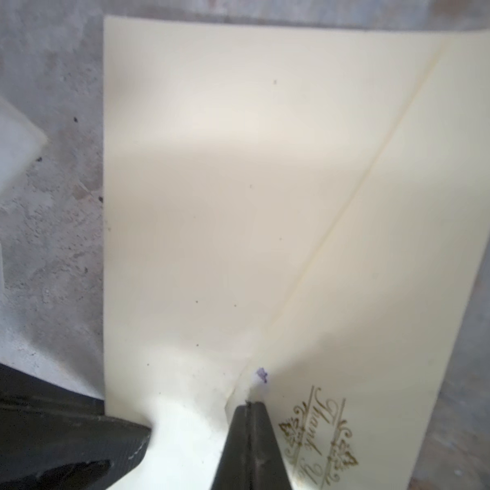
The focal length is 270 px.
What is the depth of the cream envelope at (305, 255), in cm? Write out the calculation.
Actual span: about 12.5 cm
Opposite edges: (104, 252), (481, 259)
Span in the image = sqrt((481 - 104)^2 + (259 - 252)^2) = 377 px
Distance = focal length * actual span / span in the image = 270 * 12.5 / 377 = 9.0 cm
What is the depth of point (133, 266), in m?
0.11
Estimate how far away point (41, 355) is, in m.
0.14
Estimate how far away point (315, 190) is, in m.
0.08
